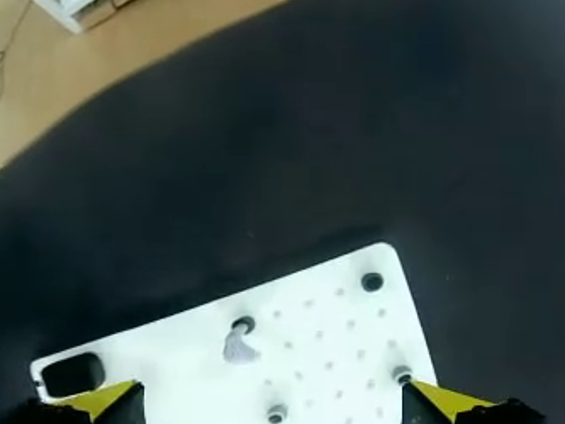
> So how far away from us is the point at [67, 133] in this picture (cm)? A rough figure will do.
27
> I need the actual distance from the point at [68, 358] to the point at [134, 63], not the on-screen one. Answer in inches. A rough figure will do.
49
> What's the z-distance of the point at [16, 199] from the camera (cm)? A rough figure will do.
27
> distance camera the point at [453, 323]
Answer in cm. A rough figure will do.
20
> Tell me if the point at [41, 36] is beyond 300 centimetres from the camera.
no
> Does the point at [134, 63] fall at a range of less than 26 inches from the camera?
no
